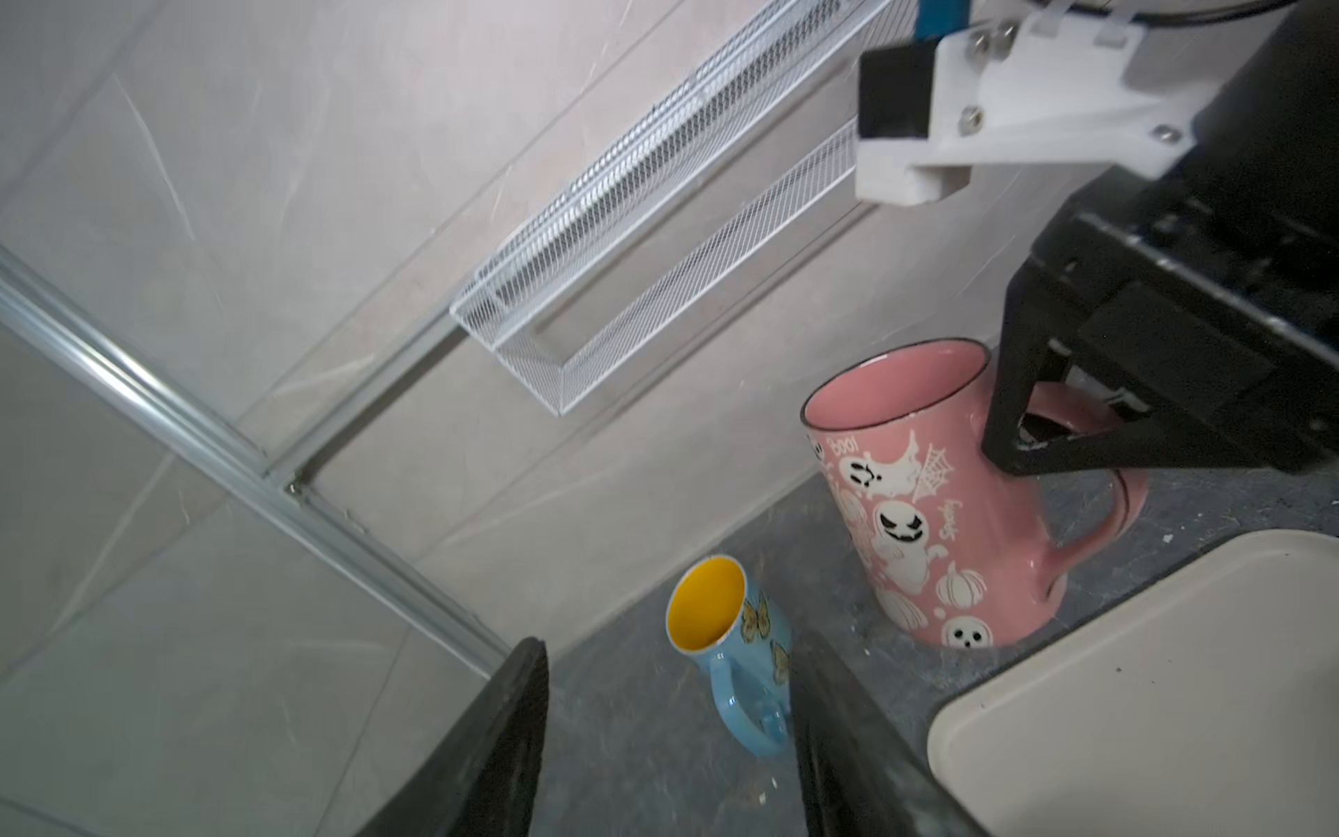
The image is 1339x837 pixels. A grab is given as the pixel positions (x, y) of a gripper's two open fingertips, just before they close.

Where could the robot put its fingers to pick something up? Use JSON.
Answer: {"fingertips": [[697, 680], [773, 596]]}

